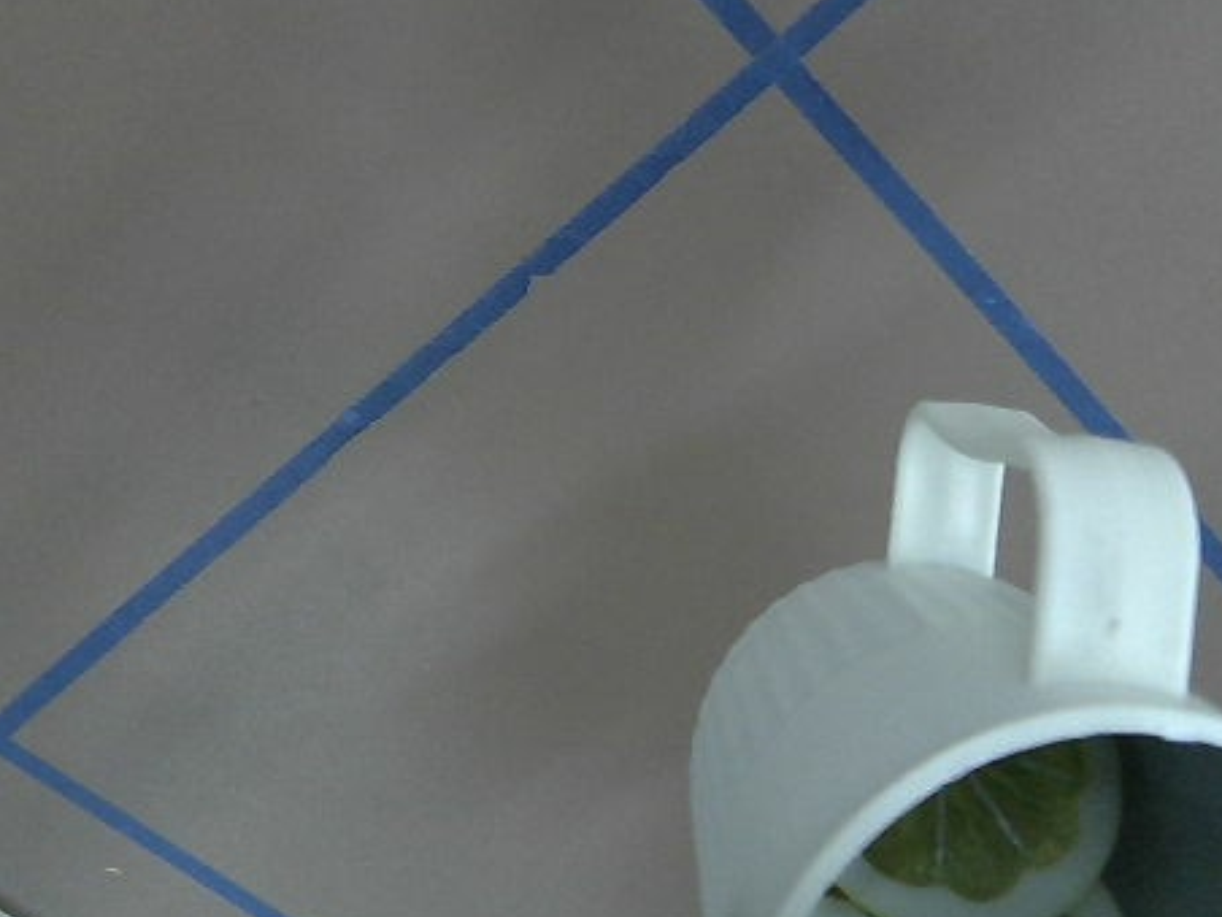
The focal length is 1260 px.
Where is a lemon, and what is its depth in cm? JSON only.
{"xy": [990, 858], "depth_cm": 20.2}
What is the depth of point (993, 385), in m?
0.42
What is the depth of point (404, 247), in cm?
39.3
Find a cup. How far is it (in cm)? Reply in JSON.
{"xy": [901, 674], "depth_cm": 17.6}
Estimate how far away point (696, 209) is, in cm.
39.0
